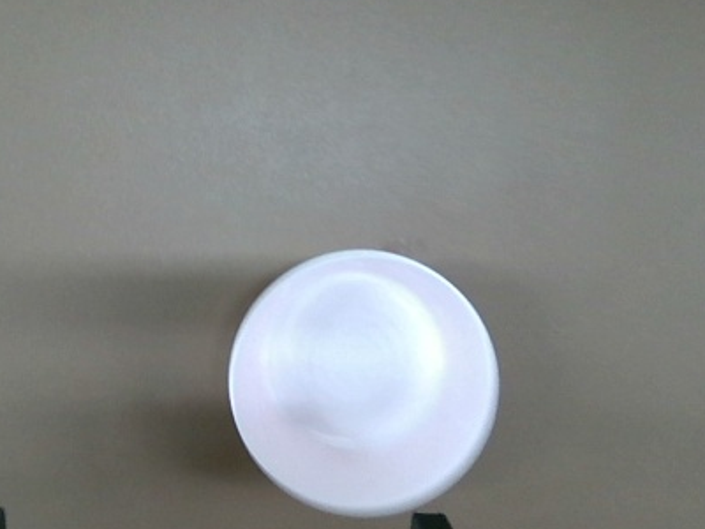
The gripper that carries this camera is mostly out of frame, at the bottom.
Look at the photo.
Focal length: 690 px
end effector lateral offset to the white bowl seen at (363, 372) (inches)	right: 2.6
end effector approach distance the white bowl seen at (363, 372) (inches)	7.1
